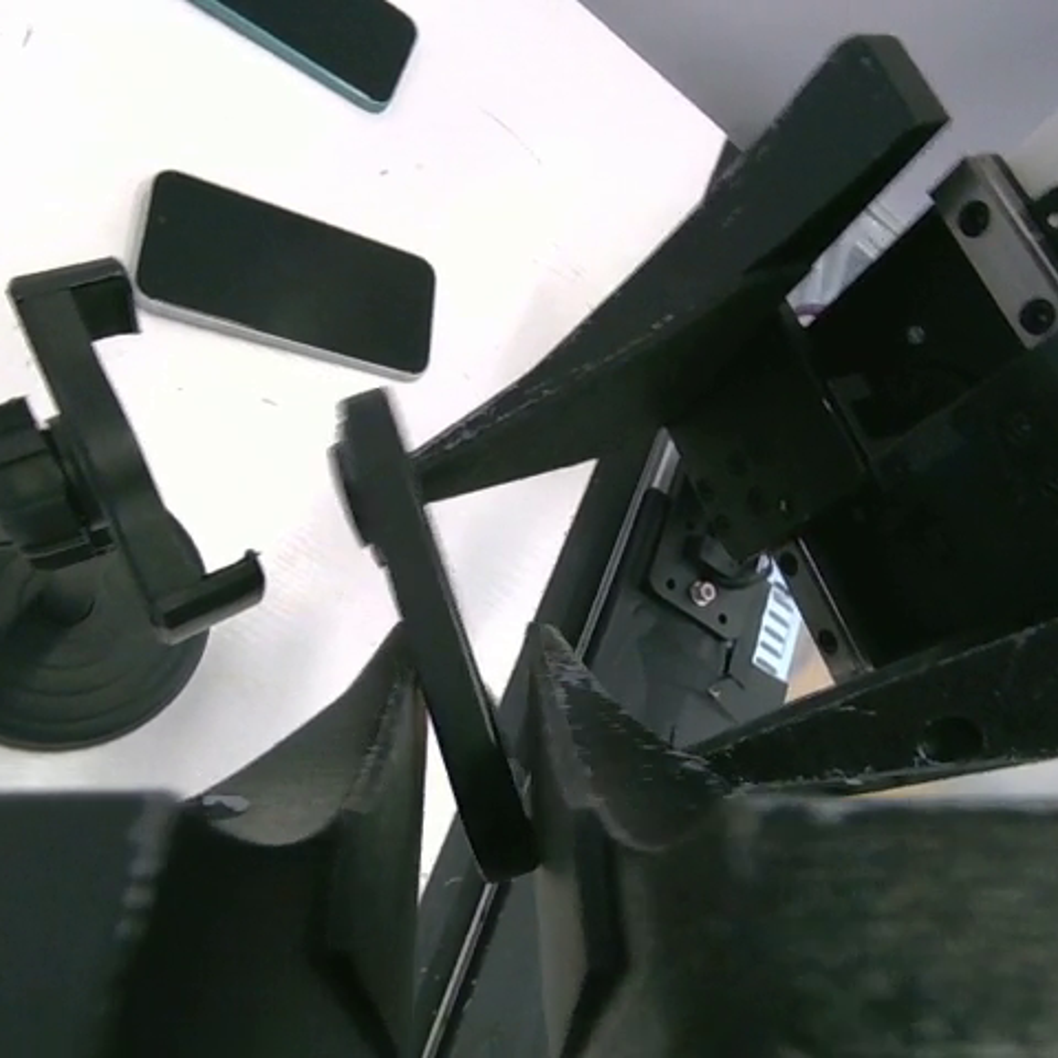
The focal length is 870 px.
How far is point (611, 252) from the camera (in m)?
0.536
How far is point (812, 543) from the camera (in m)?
0.198
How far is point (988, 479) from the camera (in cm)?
15.0
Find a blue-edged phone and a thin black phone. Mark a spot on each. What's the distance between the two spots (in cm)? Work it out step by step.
Blue-edged phone: pixel (349, 45), depth ≈ 46.5 cm
Thin black phone: pixel (232, 263), depth ≈ 40.6 cm
Difference across the image ≈ 14.5 cm
Depth difference = 46.5 - 40.6 = 5.9 cm
Total distance = √(difference across the image² + depth difference²) = √(14.5² + 5.9²) = 15.7 cm
